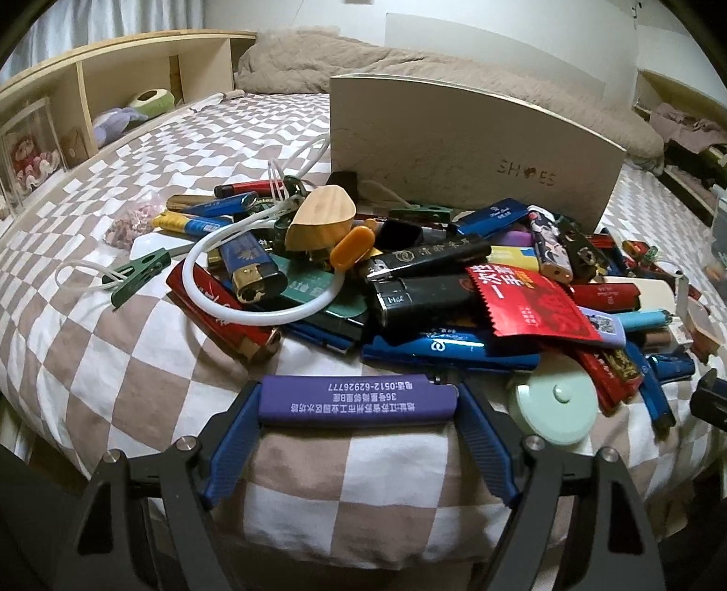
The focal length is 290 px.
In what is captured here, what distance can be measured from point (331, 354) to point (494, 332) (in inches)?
2.87

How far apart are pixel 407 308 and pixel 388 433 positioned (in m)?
0.053

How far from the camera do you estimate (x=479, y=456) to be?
0.081 m

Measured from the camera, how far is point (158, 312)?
0.420ft

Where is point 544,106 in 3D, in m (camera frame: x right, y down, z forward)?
(0.675, -0.712, 0.735)

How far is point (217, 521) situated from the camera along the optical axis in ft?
0.255

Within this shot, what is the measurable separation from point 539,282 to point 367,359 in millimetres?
103

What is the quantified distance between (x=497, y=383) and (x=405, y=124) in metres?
0.204

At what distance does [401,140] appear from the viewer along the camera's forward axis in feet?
0.713

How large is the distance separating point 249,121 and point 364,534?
2.236ft

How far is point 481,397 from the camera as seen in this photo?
3.76 inches

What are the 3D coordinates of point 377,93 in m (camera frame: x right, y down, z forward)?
(0.012, -0.162, 0.189)

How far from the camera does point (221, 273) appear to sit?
0.154 meters

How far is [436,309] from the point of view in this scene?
12.5 cm

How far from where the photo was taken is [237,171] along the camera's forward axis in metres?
0.285

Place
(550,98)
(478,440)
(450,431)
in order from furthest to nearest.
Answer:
(550,98) → (450,431) → (478,440)

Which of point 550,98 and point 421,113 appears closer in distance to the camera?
point 421,113

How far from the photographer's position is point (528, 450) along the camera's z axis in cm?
6.4

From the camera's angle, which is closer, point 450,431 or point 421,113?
point 450,431

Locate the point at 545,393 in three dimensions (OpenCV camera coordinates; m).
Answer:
(0.082, 0.043, 0.104)

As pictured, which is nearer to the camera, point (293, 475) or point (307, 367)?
point (293, 475)

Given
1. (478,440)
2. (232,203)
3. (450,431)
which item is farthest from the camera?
(232,203)

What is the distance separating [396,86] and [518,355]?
0.686 feet
